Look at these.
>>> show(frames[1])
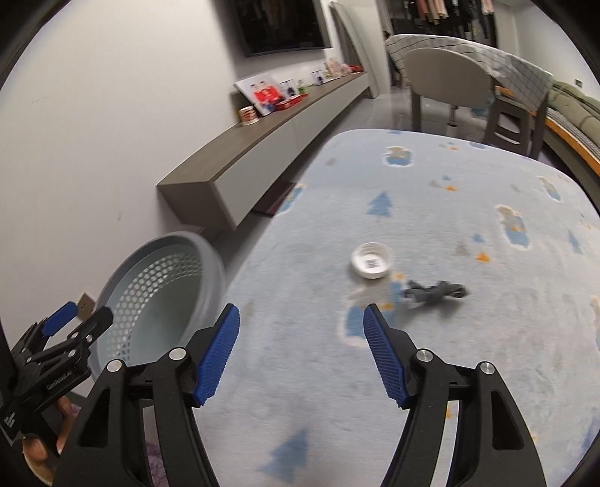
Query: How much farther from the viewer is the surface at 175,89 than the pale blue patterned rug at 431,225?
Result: 39.3 centimeters
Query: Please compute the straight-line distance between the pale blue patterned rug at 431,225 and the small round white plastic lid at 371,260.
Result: 9.7 centimeters
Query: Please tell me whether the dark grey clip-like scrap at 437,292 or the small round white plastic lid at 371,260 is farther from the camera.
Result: the small round white plastic lid
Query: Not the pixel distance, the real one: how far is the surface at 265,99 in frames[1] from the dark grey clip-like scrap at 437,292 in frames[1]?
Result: 119.4 centimeters
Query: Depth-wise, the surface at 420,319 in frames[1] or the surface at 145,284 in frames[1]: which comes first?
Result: the surface at 420,319 in frames[1]
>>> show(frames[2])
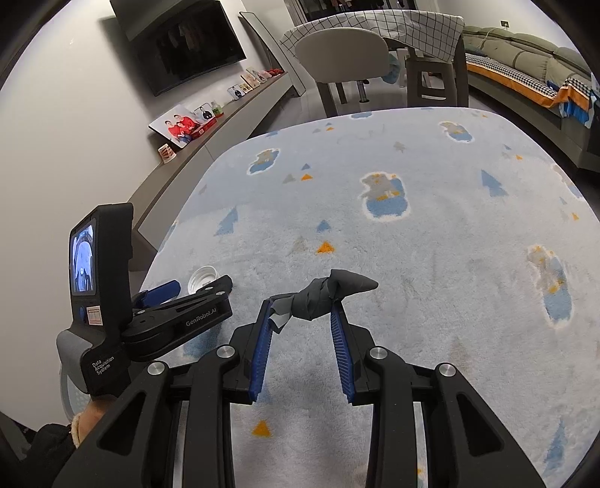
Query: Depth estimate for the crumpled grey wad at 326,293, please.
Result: 12.2 centimeters
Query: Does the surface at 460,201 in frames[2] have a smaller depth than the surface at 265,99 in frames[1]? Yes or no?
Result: yes
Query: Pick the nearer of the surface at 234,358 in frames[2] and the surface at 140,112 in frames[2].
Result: the surface at 234,358 in frames[2]
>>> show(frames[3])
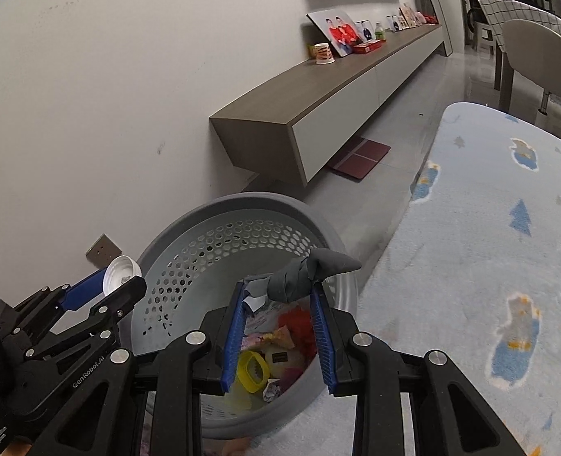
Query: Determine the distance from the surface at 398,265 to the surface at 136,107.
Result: 69.3 centimeters
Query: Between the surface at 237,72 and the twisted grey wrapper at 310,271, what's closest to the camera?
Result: the twisted grey wrapper at 310,271
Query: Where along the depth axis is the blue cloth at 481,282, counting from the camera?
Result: 17.1 centimeters
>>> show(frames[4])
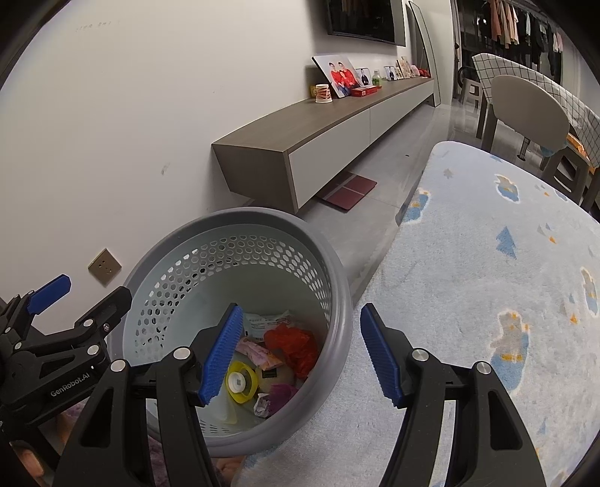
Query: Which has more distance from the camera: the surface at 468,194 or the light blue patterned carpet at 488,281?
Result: the surface at 468,194
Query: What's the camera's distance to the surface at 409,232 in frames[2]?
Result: 20.4 centimeters
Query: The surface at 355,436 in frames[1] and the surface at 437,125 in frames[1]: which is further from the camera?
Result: the surface at 437,125 in frames[1]
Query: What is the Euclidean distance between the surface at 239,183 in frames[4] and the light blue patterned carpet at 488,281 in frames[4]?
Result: 73.3 centimeters
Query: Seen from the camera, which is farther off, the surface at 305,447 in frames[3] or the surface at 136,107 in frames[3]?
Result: the surface at 136,107 in frames[3]
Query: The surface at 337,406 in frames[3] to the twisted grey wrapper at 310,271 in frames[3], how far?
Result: 11.8 centimeters
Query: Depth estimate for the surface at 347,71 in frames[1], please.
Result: 182.5 centimeters
